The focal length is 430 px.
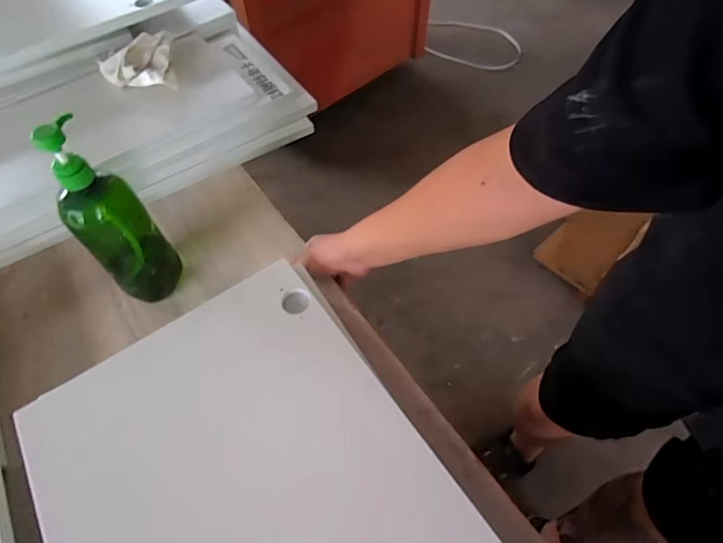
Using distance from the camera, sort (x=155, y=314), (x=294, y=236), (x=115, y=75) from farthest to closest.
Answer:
(x=115, y=75) → (x=294, y=236) → (x=155, y=314)

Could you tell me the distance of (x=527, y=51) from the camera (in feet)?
6.508

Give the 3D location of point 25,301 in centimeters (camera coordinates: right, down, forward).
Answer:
(-49.5, 4.4, 59.2)

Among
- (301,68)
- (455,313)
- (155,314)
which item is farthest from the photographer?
(301,68)

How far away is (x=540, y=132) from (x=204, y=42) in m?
0.766

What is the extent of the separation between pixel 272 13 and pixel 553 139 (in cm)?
130.1

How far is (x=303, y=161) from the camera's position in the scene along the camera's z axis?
5.422ft

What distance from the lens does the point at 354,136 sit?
1717 mm

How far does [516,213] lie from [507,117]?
154.3 cm

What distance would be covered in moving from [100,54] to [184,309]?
0.558m

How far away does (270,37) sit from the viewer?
1.367 meters

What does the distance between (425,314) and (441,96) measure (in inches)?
38.41

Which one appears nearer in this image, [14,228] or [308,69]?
[14,228]

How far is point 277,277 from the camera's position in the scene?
1.755 ft

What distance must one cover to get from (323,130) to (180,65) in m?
0.974

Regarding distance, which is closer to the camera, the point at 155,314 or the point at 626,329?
the point at 626,329

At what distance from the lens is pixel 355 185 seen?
1.684 meters

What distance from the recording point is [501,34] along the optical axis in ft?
6.506

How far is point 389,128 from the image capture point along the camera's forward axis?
174.4cm

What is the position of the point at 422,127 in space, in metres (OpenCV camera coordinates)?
(0.244, -0.585, 1.754)

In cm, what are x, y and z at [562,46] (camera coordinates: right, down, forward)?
(88.6, -100.0, 195.8)

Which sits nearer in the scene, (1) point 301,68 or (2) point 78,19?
(2) point 78,19

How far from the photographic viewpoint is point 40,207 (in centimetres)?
62.3
